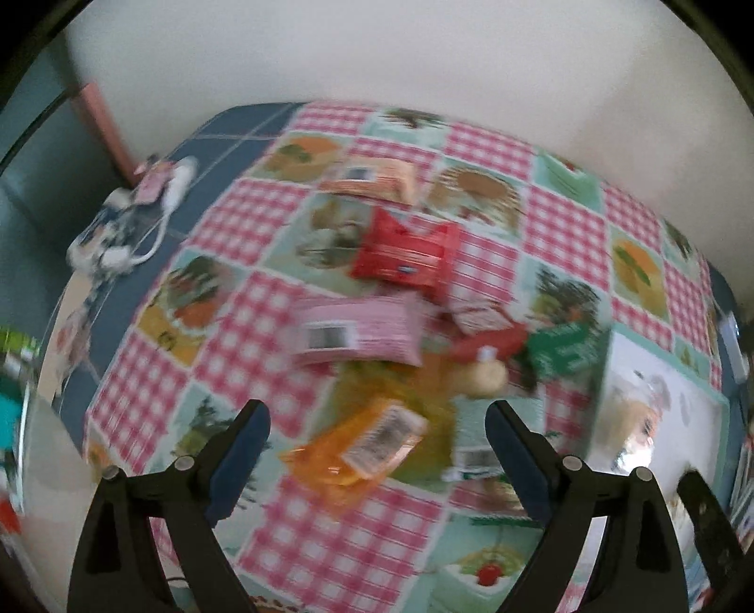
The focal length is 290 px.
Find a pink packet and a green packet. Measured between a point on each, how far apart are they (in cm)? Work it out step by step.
Pink packet: pixel (375, 326), depth: about 20.2 cm
Green packet: pixel (564, 350), depth: about 19.8 cm
Gap in the image plane: about 15.4 cm
Depth gap = 20.2 - 19.8 = 0.4 cm
Total distance = sqrt(gap in the image plane^2 + depth gap^2) = sqrt(15.4^2 + 0.4^2) = 15.4 cm
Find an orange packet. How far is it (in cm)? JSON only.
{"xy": [352, 458], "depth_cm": 15.8}
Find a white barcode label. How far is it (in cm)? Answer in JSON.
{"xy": [396, 433], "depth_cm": 16.1}
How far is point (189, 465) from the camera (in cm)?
6.5
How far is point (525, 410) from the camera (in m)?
0.165
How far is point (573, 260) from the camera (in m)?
0.261
